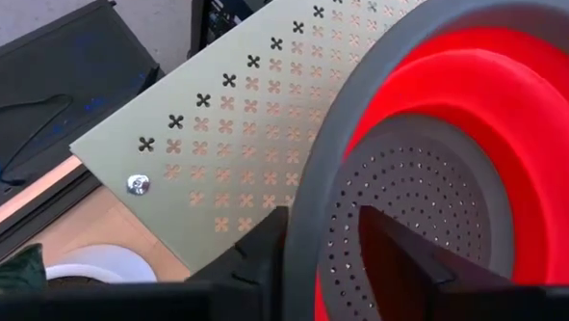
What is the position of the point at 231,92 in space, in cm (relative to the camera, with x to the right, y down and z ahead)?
(-2.5, -3.3, 15.1)

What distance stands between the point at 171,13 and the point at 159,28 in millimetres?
75

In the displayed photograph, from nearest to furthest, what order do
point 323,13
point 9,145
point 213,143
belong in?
point 213,143, point 323,13, point 9,145

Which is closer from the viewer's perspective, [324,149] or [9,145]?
[324,149]

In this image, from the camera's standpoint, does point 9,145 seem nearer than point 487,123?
No

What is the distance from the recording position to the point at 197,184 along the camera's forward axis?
0.142 m

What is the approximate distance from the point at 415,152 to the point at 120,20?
2.077 ft

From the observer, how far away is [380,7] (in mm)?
181

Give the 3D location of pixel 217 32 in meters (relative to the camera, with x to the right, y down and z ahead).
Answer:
(-0.169, -0.323, 0.790)

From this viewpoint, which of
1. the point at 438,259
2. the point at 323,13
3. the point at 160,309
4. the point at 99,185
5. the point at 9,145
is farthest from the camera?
the point at 9,145

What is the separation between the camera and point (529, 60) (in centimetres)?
13.0

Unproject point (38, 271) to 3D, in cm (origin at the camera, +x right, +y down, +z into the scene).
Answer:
(-7.2, 3.2, 9.2)

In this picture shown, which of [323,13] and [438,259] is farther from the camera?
[323,13]

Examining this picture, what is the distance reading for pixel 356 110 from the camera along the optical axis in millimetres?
77

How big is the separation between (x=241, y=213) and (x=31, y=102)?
1.946 ft

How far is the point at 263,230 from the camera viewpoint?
0.274ft

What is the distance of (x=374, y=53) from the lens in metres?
0.080

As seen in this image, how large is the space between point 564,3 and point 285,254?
124 mm

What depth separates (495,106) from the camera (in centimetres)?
15.2

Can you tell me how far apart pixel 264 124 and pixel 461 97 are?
0.320 feet

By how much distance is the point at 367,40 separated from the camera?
17.7 centimetres

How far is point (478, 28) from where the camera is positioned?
0.110 meters

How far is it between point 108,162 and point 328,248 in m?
0.105
